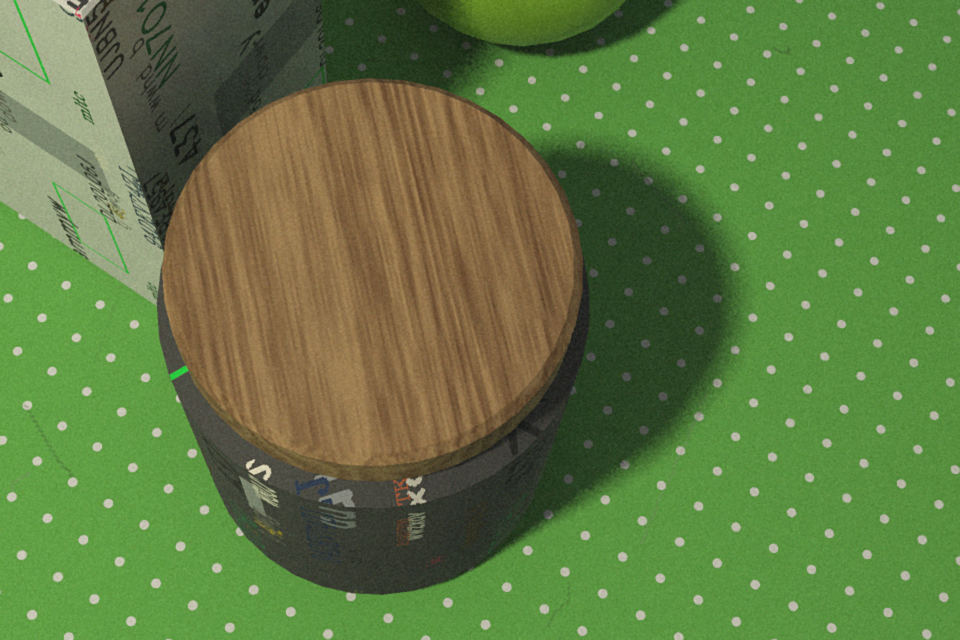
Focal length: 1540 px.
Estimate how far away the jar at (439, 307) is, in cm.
30.2
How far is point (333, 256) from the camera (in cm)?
29.5
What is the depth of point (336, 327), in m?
0.290
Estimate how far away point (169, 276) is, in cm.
29.3
